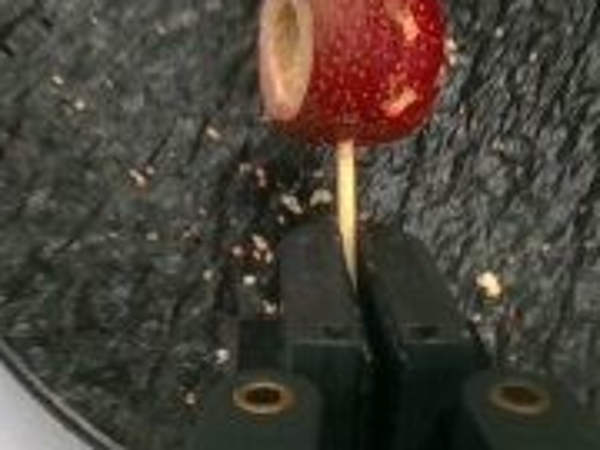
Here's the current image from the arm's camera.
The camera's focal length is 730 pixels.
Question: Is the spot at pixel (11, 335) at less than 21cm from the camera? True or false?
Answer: true

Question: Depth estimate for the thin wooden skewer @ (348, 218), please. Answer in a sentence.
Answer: Its depth is about 10cm.

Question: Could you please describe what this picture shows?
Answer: A dark gripper holds a thin wooden stick with a shiny red, hollowed-out piece on its end, above a dark, rough-textured round surface scattered with small pale crumbs.

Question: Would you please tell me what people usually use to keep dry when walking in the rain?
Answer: An umbrella or a raincoat.

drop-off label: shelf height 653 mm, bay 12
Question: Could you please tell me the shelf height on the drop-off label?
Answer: The shelf height is 653 mm.

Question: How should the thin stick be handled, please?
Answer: Gently, without snapping it.

